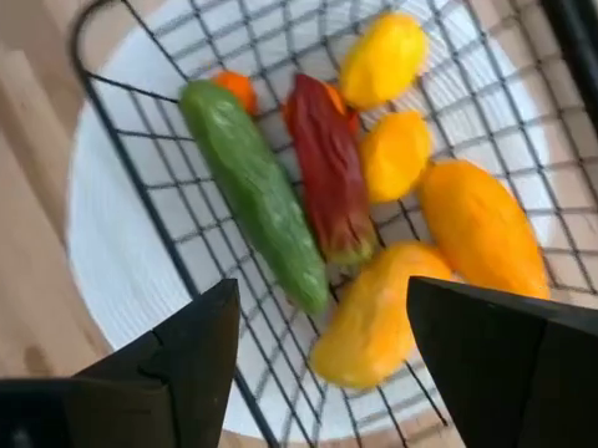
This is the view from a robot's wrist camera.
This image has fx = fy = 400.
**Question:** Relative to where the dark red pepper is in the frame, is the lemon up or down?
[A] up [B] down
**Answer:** A

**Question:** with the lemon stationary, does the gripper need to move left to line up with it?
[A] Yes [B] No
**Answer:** B

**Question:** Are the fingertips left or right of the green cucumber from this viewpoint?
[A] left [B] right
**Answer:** B

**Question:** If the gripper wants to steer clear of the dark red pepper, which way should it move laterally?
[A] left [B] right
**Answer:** A

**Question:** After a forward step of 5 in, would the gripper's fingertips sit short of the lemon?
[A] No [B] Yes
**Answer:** B

